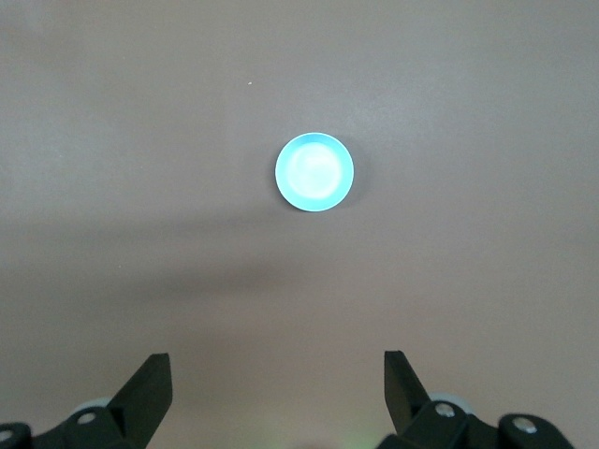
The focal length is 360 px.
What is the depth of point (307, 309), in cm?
64.1
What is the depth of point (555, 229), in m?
0.61
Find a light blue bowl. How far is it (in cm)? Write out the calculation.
Pixel: (314, 164)
Edges: (275, 172), (353, 172)
Apparent span = 353 - 275 = 78 px
Actual span ≈ 12.3 cm
Depth = focal length · actual span / apparent span = 360 · 12.3 / 78 = 56.8 cm
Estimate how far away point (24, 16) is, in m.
0.56
